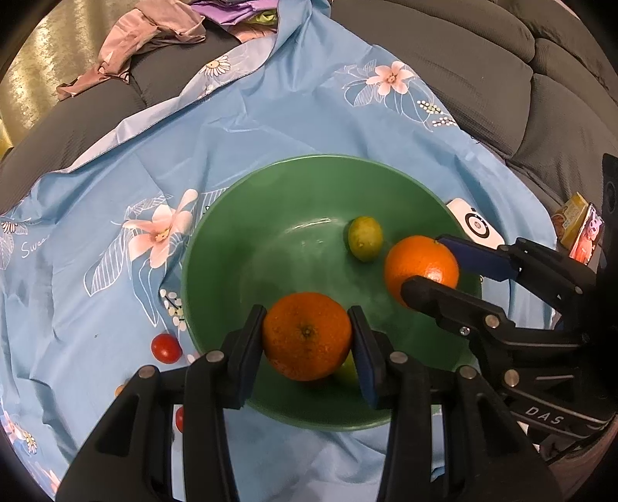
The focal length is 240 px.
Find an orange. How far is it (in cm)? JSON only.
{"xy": [305, 328], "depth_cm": 9.1}
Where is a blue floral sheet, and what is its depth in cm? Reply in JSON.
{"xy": [282, 84], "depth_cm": 44.9}
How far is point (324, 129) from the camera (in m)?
0.369
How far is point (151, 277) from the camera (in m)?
0.181
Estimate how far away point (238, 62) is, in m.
0.371
